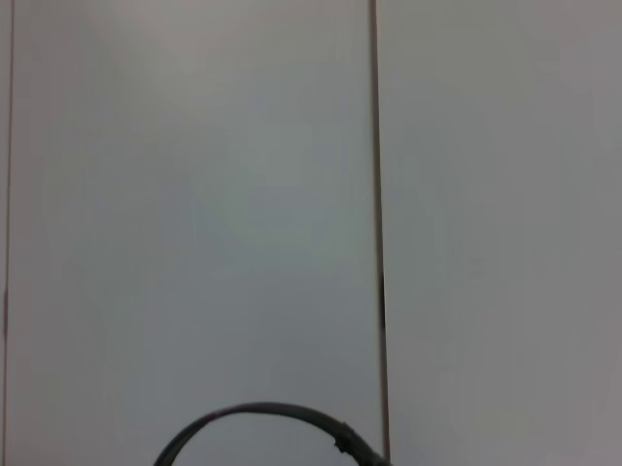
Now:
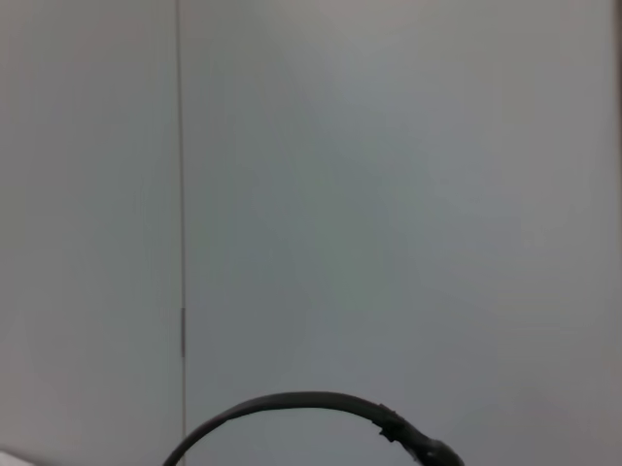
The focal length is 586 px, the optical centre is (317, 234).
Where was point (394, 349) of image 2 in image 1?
[211, 307]
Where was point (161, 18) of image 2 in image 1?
out of view
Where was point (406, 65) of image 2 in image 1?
[223, 80]
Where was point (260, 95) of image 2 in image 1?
[94, 95]
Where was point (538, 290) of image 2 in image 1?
[319, 251]
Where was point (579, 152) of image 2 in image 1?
[345, 151]
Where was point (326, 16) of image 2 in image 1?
[156, 34]
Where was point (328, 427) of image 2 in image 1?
[151, 381]
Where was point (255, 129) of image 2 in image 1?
[88, 124]
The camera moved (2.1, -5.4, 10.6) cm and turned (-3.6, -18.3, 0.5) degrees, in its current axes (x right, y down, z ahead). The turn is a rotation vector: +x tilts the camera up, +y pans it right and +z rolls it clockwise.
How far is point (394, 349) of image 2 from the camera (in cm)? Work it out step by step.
Same point in image 1: (211, 307)
Lens distortion: small
Without the rotation = (211, 307) rotated by (3.6, 18.3, -0.5) degrees = (400, 269)
Shift in y = 269 - 349 = -80 px
Pixels from centre = 269 - 234 = 35 px
Depth = (focal length × move down - pixels from centre × move ahead) / shift = (586 × (-5.4) - 35 × 10.6) / (-80) = (-3164.4 - 371) / (-80) = -3535.4 / (-80) = 44.2 cm
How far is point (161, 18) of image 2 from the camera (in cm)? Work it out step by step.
Same point in image 1: out of view, so can't triangulate
Estimated depth ≈ 56.5 cm
